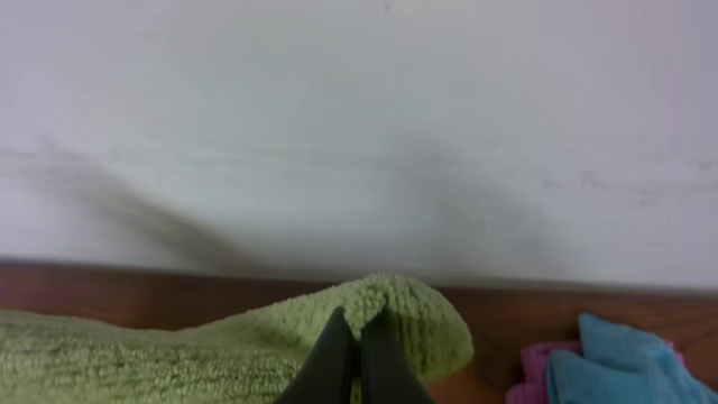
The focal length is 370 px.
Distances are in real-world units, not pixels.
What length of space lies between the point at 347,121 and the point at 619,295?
366mm

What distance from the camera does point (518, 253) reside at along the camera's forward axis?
0.413m

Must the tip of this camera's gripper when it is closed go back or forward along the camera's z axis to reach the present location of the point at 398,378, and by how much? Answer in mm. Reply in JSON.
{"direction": "back", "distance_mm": 36}

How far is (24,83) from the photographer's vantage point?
1.021 feet

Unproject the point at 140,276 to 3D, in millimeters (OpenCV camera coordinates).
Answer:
(-261, 92, 438)

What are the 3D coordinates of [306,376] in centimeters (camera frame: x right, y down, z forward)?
(-0.8, 2.9, 5.9)

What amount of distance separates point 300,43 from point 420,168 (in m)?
0.154

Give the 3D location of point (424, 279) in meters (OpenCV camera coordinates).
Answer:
(0.084, 0.097, 0.444)

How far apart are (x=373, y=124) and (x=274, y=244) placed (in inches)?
7.53

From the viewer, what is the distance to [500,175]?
34.6 cm

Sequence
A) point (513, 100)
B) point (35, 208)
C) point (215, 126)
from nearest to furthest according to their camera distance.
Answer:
point (513, 100), point (215, 126), point (35, 208)

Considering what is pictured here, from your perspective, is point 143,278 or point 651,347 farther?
point 143,278

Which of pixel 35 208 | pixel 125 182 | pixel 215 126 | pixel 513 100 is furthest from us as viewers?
pixel 35 208

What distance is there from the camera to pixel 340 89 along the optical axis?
29.9cm

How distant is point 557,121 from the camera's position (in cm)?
30.6

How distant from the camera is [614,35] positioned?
0.849ft

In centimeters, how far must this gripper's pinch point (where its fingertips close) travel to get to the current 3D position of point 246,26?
25.5

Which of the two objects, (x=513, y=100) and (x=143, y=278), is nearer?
(x=513, y=100)

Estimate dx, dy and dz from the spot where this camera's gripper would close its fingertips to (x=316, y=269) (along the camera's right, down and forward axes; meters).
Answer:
(-0.047, 0.050, 0.350)

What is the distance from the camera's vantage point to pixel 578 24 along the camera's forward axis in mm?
256

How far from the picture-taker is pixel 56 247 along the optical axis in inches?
17.65

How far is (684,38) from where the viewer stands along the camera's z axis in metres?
0.258

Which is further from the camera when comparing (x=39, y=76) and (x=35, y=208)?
(x=35, y=208)

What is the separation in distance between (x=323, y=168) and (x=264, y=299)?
0.172m

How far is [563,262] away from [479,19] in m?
0.299

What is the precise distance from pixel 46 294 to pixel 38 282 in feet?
0.082

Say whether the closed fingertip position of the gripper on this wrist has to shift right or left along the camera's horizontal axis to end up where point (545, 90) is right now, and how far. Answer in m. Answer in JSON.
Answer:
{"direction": "right", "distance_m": 0.152}
